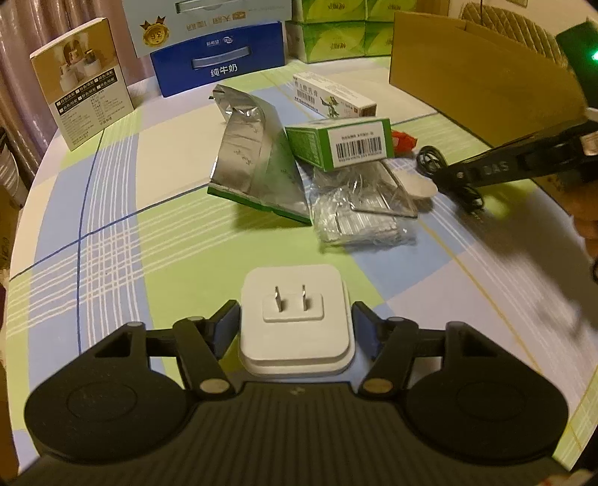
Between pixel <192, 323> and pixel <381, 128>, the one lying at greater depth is pixel <381, 128>.
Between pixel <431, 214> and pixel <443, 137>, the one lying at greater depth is pixel <443, 137>.
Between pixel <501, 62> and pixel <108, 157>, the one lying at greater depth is pixel <108, 157>.
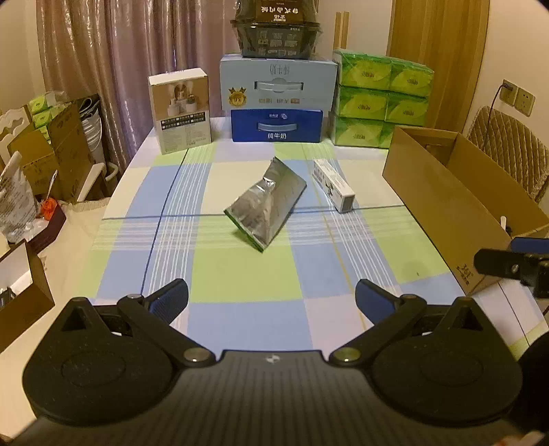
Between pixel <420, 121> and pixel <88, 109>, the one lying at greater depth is pixel <88, 109>.
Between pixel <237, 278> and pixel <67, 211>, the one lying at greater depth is pixel <67, 211>.
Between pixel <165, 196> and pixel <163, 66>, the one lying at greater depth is pixel <163, 66>.
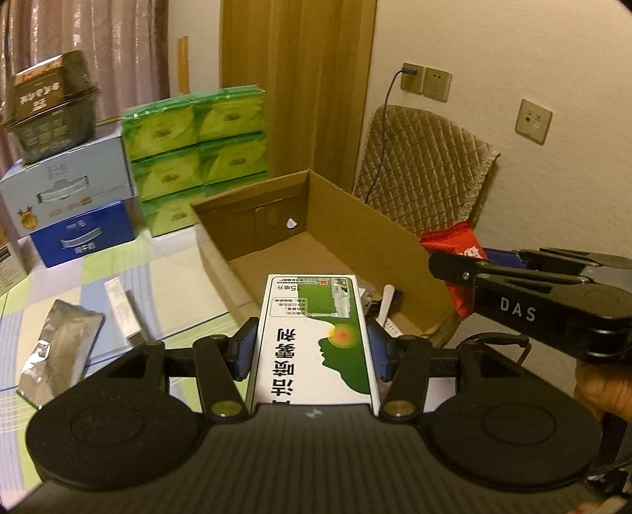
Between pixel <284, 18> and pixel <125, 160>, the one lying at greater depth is pixel <284, 18>.
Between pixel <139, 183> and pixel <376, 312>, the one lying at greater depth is pixel <139, 183>.
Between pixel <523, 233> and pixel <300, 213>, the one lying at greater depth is pixel <523, 233>.
